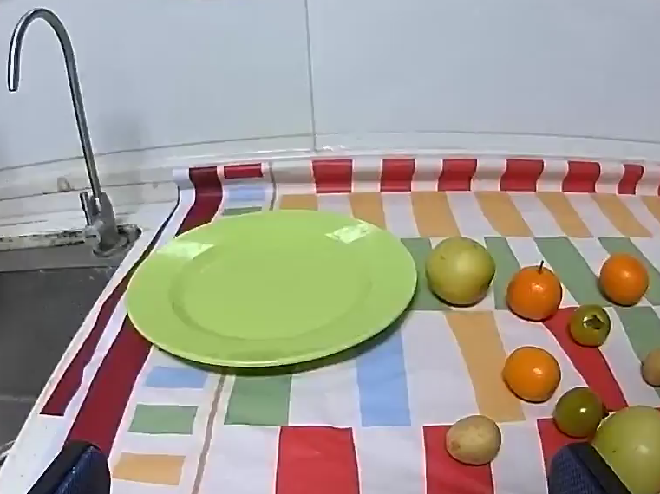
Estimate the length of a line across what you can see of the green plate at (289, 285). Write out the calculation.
Physical span ≈ 21.7 cm
Opposite edges: (126, 301), (416, 276)
Span in pixels = sqrt((416 - 126)^2 + (301 - 276)^2) = 291 px
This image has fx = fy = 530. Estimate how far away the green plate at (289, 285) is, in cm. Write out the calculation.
Distance from the camera = focal length * physical span / span in pixels = 530 * 21.7 / 291 = 39.5 cm
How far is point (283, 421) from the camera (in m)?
0.300
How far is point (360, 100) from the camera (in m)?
0.541
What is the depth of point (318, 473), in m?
0.269
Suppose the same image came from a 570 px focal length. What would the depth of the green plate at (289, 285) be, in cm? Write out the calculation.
Distance from the camera = focal length * physical span / span in pixels = 570 * 21.7 / 291 = 42.5 cm
